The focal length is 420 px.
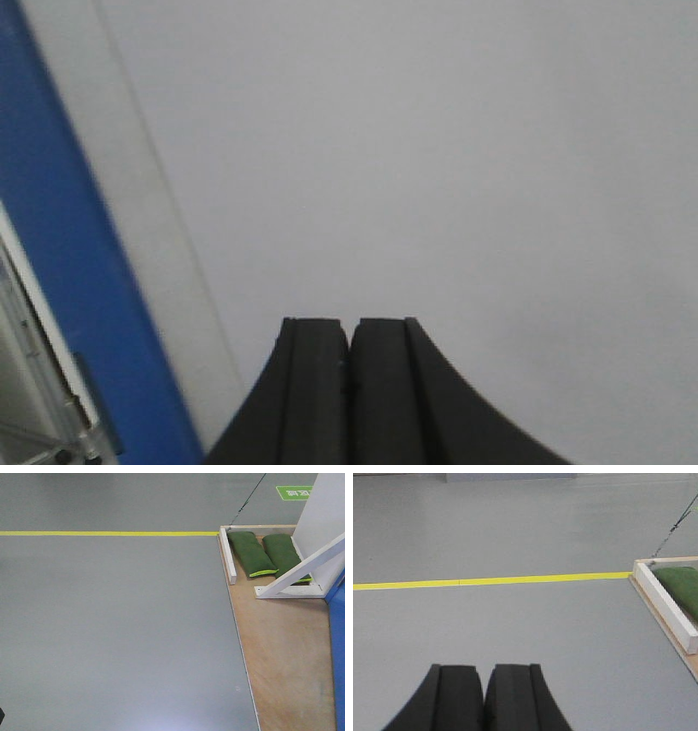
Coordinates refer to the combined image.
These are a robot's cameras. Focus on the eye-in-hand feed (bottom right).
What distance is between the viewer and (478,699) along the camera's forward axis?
4.75 inches

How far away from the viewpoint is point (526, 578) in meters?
1.89

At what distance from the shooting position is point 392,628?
1.57m

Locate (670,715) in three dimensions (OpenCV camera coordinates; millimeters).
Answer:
(407, 321, 1265)

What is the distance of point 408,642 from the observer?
59.52 inches

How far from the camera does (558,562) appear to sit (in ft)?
6.64

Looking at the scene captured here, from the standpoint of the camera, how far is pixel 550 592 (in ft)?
5.91

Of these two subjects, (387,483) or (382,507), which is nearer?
(382,507)

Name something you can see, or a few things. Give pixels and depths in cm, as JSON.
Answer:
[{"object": "grey floor", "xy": [395, 630], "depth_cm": 156.4}]

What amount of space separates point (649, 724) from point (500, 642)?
0.55 meters

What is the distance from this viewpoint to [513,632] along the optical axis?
1.57 meters

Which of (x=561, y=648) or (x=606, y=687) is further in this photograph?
(x=561, y=648)

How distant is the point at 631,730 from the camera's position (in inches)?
47.84

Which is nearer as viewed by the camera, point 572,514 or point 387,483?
point 572,514

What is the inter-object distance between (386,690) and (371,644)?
0.25 m

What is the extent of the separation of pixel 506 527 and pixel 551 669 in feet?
3.84

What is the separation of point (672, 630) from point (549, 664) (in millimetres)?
467

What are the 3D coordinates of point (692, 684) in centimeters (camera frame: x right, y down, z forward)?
(50.9, 25.3, 137.2)
